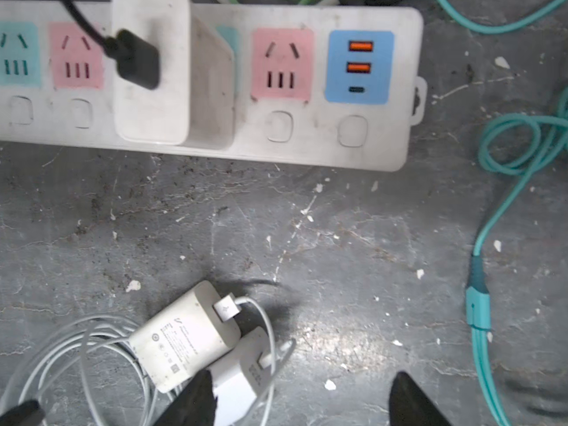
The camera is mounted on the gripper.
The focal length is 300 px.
Taking the white plug seen at (150, 101) as the reference point, is the white power strip seen at (374, 152) to the right or to the left in the picture?
Right.

Would the fingertips stop short of being level with the white power strip seen at (374, 152) if the gripper moved 160 millimetres the way it points? Write 1 for yes and 0 for no.
0

Moving the gripper 39 millimetres ahead, are its fingertips carried past the white plug seen at (150, 101)? Write 1 for yes and 0 for no.
0

